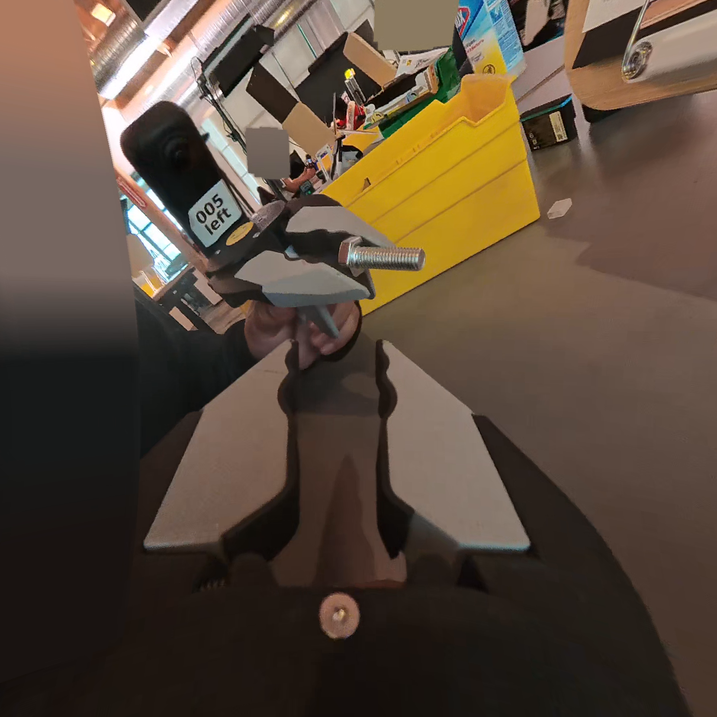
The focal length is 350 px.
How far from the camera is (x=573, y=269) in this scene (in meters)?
0.235

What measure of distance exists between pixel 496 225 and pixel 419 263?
19.2cm

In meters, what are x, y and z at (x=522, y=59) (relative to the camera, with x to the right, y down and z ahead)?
(0.307, -0.566, 0.720)

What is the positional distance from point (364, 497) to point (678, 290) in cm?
18.8

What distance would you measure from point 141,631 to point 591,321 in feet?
0.732

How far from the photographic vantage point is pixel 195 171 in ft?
0.743

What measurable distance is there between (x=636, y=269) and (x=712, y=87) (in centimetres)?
7.9

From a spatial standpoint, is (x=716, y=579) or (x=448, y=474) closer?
(x=448, y=474)

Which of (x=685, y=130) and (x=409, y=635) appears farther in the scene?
(x=685, y=130)

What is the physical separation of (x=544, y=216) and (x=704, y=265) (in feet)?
0.467

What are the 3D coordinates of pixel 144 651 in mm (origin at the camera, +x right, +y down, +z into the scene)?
(-28, 39, 42)

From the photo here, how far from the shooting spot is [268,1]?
4.742 m

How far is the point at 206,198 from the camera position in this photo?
24.0cm

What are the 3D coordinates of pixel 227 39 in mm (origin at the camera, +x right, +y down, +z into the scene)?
(-506, -1205, 1361)

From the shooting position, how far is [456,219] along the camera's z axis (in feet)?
0.992

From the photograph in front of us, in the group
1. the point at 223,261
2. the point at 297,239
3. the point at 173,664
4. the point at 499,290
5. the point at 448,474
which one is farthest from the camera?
the point at 499,290

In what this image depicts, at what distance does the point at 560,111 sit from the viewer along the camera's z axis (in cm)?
36.4

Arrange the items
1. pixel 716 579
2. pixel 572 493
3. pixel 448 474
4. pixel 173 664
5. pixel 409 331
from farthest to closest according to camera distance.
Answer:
pixel 409 331 → pixel 572 493 → pixel 716 579 → pixel 448 474 → pixel 173 664

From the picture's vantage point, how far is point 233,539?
0.061 meters

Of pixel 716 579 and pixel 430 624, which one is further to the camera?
pixel 716 579

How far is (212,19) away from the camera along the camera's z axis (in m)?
4.520

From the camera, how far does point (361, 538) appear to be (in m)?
0.176

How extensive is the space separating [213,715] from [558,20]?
5286mm
